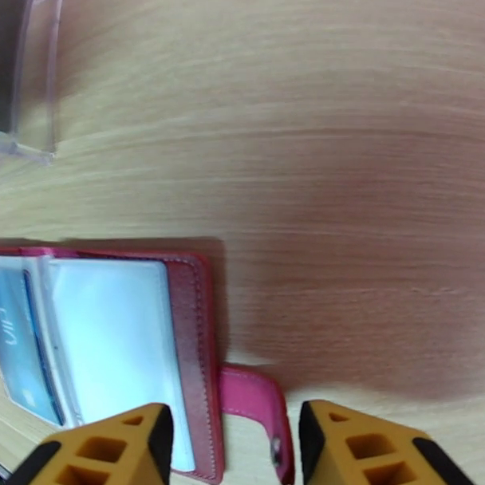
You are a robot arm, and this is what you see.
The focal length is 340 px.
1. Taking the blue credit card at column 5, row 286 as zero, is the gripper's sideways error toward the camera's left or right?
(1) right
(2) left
(1) right
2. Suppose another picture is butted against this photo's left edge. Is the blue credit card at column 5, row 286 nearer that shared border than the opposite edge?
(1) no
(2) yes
(2) yes
